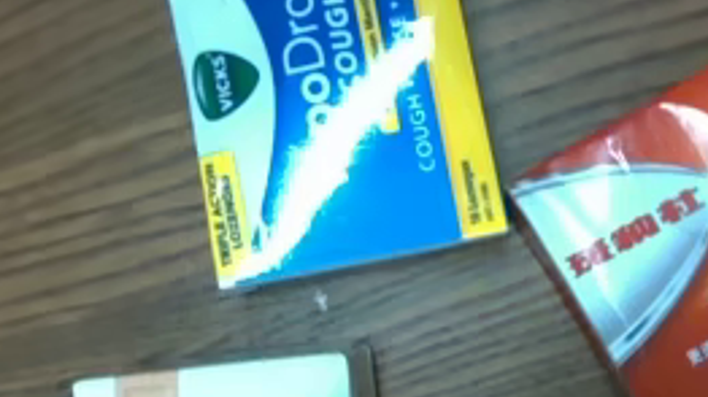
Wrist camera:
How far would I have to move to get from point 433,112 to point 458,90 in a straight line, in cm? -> 0.8cm
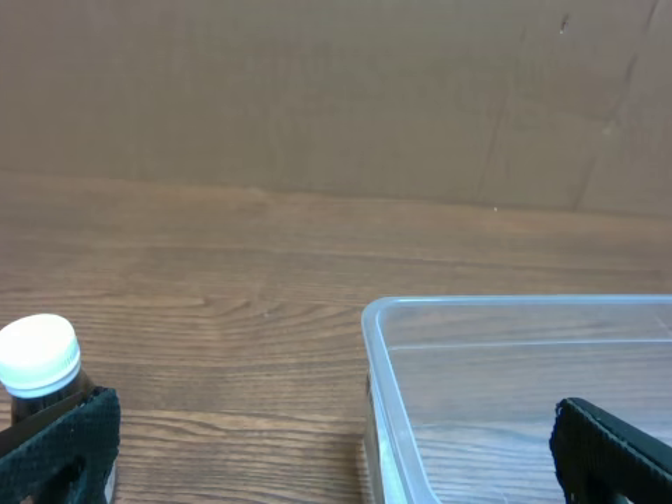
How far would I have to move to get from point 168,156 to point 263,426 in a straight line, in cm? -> 41.3cm
